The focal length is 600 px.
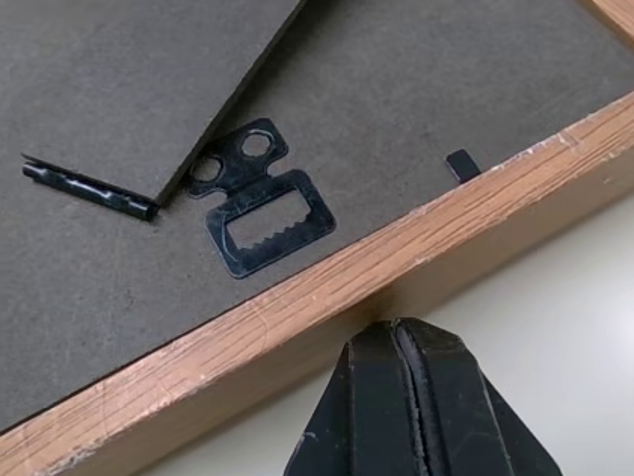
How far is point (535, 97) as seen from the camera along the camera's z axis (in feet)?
0.362

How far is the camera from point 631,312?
0.379 ft

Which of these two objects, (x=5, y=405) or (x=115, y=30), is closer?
(x=5, y=405)

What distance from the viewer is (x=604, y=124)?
0.331 ft

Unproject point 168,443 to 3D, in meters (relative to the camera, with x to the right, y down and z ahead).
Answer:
(-0.024, 0.033, 0.094)

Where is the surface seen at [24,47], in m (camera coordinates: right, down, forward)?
(-0.065, -0.043, 0.138)

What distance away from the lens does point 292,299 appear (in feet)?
0.302

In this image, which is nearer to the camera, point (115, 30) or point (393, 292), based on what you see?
point (393, 292)

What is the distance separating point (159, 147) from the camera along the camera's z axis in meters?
0.113

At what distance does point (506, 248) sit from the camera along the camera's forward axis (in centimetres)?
10.3

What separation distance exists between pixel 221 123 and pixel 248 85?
0.034 feet

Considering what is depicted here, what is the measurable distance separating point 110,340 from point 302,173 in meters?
0.044

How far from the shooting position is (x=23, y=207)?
11.4cm

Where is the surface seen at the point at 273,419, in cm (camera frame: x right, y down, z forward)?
(-0.8, 3.4, 11.1)

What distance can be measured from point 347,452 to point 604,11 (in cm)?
9.9

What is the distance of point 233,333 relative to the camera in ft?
0.297

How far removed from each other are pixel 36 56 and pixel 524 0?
0.105 metres

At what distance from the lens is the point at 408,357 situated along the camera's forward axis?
7.6cm

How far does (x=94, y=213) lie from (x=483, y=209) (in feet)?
0.227

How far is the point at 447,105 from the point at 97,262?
0.228 feet
